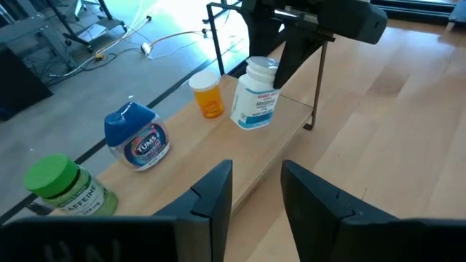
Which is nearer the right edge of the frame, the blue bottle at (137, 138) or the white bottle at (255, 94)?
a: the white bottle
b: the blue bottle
a
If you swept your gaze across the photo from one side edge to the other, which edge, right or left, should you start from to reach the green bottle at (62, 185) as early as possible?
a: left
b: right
a
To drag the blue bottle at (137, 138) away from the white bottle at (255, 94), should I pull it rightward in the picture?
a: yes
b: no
b
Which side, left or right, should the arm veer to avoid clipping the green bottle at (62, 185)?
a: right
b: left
a
